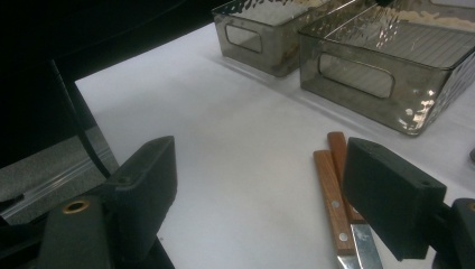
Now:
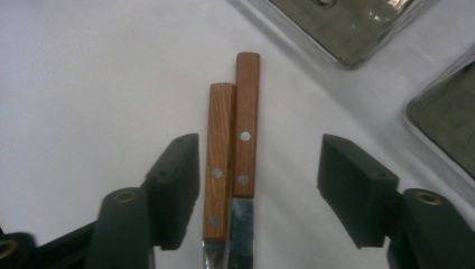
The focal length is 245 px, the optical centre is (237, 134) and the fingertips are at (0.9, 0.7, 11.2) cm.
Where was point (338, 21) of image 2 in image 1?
[395, 108]
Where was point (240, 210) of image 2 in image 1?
[359, 233]
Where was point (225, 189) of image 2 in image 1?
[345, 215]
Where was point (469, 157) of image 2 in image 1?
out of view
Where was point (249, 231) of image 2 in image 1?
[373, 249]
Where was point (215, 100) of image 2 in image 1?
[320, 159]
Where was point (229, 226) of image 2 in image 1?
[355, 243]
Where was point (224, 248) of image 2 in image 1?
[357, 260]
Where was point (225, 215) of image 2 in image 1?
[351, 233]
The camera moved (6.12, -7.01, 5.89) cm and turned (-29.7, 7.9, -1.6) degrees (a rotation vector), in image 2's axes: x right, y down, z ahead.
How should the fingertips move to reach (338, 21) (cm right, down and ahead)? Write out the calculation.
Same point in image 1: (395, 108)
Lens distortion: small
Corrected for the turn = (395, 108) rotated by (29.7, -7.9, 1.6) degrees = (379, -28)
Disparity in y = -28 - 21 = -49 px
Pixels from centre = -28 - 134 = -162 px
Depth = (focal length * move down - pixels from centre * move ahead) / disparity = (245 * (-7.01) - (-162) * 5.89) / (-49) = (-1717.45 - (-954.18)) / (-49) = -763.27 / (-49) = 15.6 cm
Right of the camera = (x - centre x) * depth / focal length = (338 - 237) * 15.6 / 245 = 6.4 cm
Down from the camera = (y - centre y) * depth / focal length = (21 - 134) * 15.6 / 245 = -7.2 cm
From the fingertips = (right, down, depth) - fingertips = (6.4, -7.2, 15.6) - (0.9, 0.7, 11.2) = (5.5, -7.9, 4.4) cm
Would closing now pinch that exact spot? no
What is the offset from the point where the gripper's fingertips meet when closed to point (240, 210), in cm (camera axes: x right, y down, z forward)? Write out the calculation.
Same point in image 1: (359, 233)
Lens distortion: small
Corrected for the turn = (359, 233) rotated by (29.7, -7.9, 1.6) degrees = (312, 102)
Disparity in y = 102 - 210 = -108 px
Pixels from centre = 102 - 134 = -32 px
Depth = (focal length * move down - pixels from centre * move ahead) / disparity = (245 * (-7.01) - (-32) * 5.89) / (-108) = (-1717.45 - (-188.48)) / (-108) = -1528.97 / (-108) = 14.2 cm
Right of the camera = (x - centre x) * depth / focal length = (240 - 237) * 14.2 / 245 = 0.2 cm
Down from the camera = (y - centre y) * depth / focal length = (210 - 134) * 14.2 / 245 = 4.4 cm
From the fingertips = (right, down, depth) - fingertips = (0.2, 4.4, 14.2) - (0.9, 0.7, 11.2) = (-0.7, 3.7, 3.0) cm
Would closing now pinch that exact spot? no
